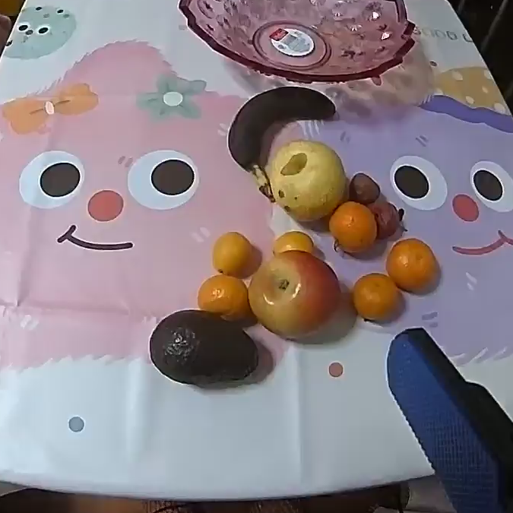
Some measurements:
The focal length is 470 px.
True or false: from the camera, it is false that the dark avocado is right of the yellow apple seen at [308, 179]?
True
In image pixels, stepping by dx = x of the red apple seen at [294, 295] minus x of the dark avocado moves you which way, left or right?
Right
